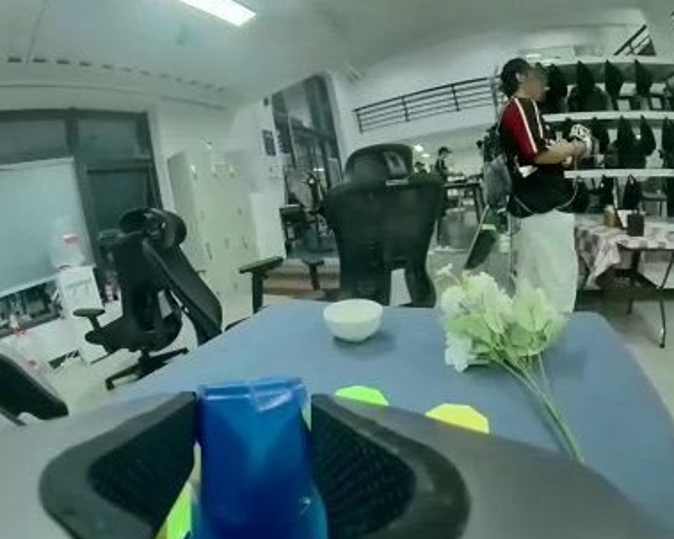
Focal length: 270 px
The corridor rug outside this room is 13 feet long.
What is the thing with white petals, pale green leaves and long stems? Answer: A bunch of flowers
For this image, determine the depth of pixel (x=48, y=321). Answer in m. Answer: Somewhere near 1.50 m.
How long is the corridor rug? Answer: 13 feet
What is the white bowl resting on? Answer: The white bowl is resting on the blue-grey table.
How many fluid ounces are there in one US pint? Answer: 16 fluid ounces
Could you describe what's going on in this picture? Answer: A gripper holds a translucent blue object over a table with a blue-grey top, where other items are laid out. Behind the table is a bright indoor workspace with black office chairs, pale lockers and shelves. A person in a red and black top stands off to the right, and someone else is visible farther back.
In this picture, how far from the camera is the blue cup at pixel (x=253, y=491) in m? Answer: That's 0.08 m.
